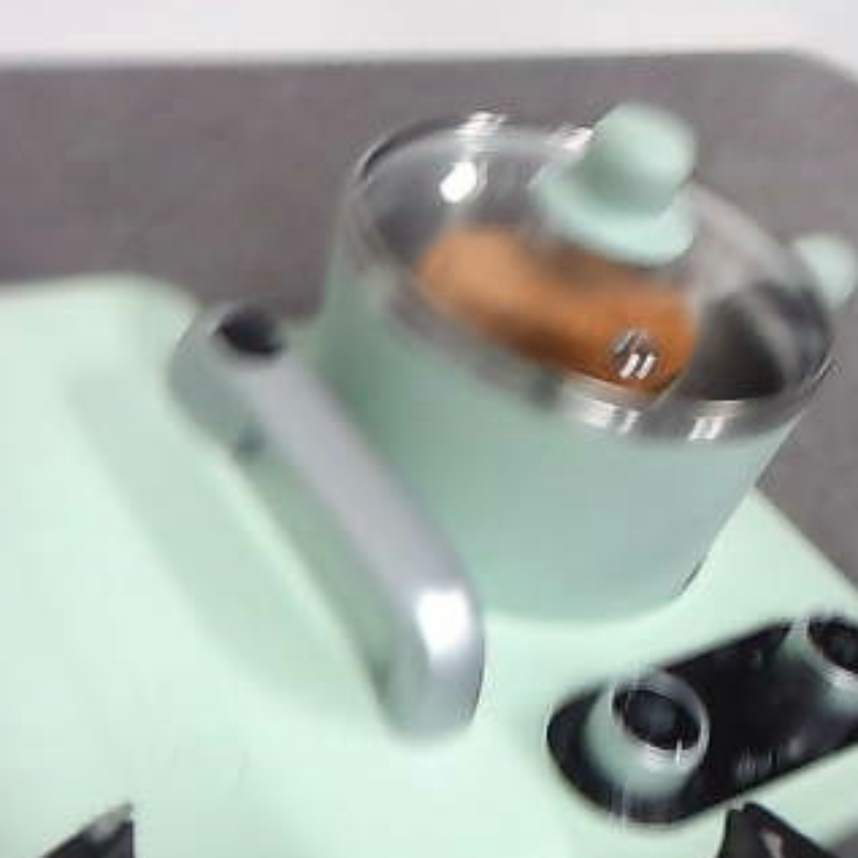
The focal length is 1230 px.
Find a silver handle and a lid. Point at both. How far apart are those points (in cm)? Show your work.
Silver handle: pixel (391, 572), depth ≈ 28.8 cm
Lid: pixel (564, 261), depth ≈ 36.9 cm
Offset in the image plane ≈ 10.5 cm
Depth offset = 36.9 − 28.8 = 8.1 cm
Straight-line distance = √(offset in the image plane² + depth offset²) = √(10.5² + 8.1²) = 13.3 cm
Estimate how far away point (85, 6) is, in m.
0.672
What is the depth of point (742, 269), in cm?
42.7
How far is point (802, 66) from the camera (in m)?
1.002
